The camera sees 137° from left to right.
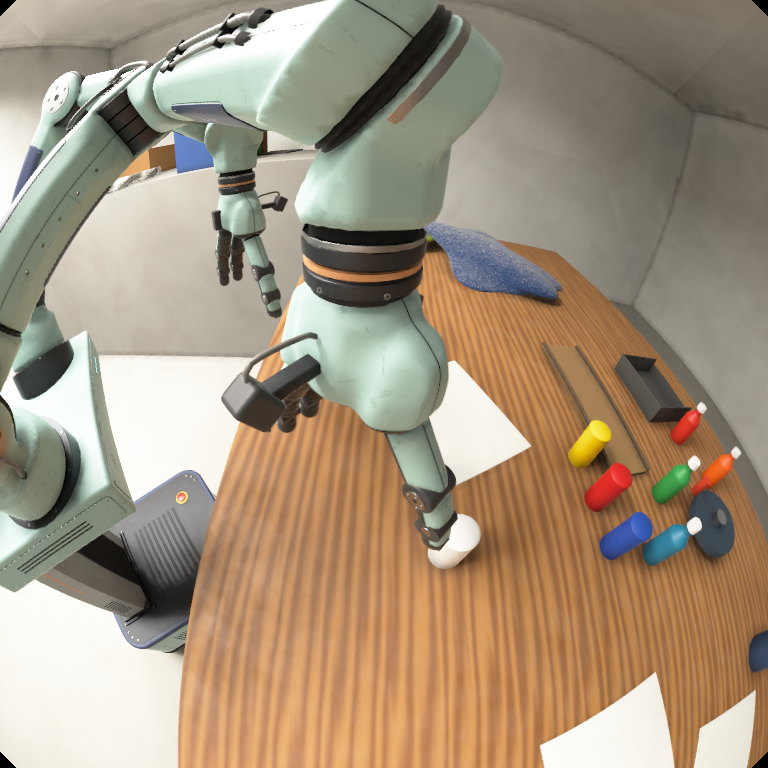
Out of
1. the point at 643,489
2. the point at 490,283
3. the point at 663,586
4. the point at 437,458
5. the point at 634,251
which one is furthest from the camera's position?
the point at 634,251

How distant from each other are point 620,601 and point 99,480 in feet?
2.647

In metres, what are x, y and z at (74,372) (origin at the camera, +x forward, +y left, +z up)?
(0.426, 0.616, 0.023)

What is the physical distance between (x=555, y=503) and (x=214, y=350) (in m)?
1.927

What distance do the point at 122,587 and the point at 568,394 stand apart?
127.5cm

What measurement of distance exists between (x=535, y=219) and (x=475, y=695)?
3.322 meters

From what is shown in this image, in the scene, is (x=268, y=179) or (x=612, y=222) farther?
(x=612, y=222)

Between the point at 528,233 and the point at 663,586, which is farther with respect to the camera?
the point at 528,233

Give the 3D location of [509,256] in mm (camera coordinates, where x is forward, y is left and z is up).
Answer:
(1135, -497, 505)

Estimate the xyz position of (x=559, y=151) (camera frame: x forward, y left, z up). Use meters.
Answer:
(2.065, -1.595, 2.113)

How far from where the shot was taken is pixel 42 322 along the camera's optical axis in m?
0.374

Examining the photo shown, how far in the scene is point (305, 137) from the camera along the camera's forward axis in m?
0.090

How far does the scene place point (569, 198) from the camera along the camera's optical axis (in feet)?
7.788

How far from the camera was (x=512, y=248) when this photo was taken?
5.016 ft

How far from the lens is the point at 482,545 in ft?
1.428

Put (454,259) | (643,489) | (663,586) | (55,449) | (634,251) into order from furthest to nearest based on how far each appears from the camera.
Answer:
(634,251)
(454,259)
(643,489)
(663,586)
(55,449)

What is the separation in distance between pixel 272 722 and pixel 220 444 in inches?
52.15

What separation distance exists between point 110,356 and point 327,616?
245.6 centimetres

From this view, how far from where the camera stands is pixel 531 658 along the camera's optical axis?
0.298 m

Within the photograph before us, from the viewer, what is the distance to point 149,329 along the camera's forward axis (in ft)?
5.408

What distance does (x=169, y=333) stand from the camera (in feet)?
5.517

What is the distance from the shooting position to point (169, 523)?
82.1 centimetres
